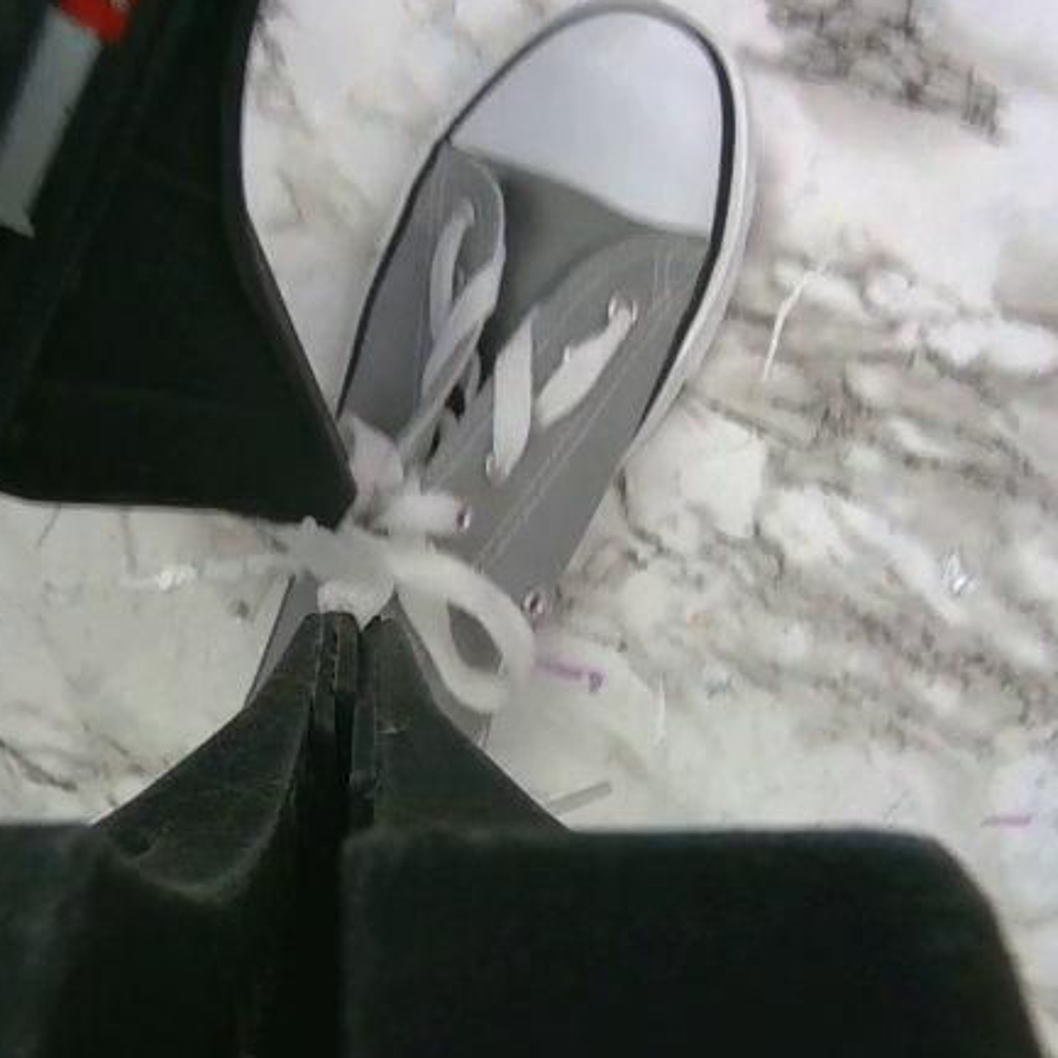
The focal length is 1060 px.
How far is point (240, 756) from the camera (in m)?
0.093
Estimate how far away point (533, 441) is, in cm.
24.8
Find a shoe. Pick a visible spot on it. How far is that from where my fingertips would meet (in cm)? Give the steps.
Where the fingertips would meet: pixel (362, 637), depth ~ 14.9 cm
Shoe: pixel (548, 299), depth ~ 24.9 cm
Forward = object depth - fingertip depth = 24.9 - 14.9 = 10.0 cm
Right of the fingertips ~ 4.0 cm
Down from the fingertips ~ -6.6 cm
Total distance = sqrt(forward**2 + right**2 + down**2) = sqrt(10.0**2 + 4.0**2 + (-6.6)**2) = 12.6 cm
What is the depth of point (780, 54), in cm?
29.1
